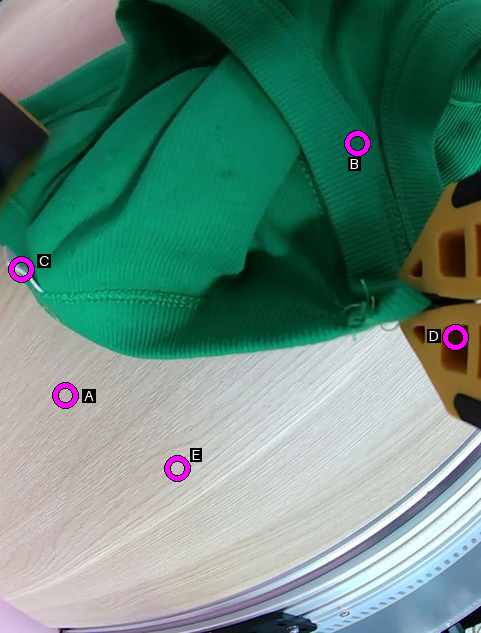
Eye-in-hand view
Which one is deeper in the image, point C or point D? Point C
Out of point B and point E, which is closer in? Point B
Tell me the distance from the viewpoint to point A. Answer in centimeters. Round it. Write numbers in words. Fourteen centimetres
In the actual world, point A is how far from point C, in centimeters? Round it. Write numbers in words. Six centimetres
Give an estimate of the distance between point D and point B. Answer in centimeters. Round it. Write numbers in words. Eight centimetres
